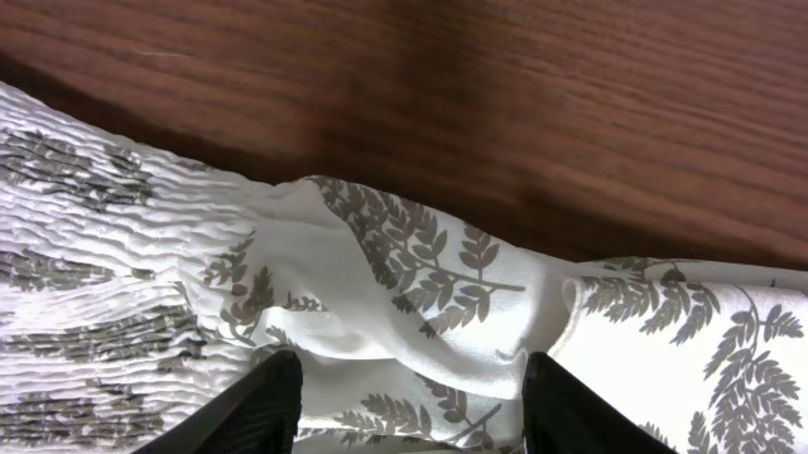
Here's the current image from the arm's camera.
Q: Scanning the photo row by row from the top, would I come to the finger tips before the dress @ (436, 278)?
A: No.
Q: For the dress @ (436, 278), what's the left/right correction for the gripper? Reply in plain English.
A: Taken left-right from the claw, the dress @ (436, 278) is located 1.2 centimetres right.
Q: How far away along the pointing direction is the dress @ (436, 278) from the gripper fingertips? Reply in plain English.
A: The fingertips would come level with the dress @ (436, 278) after a forward move of 6.0 centimetres.
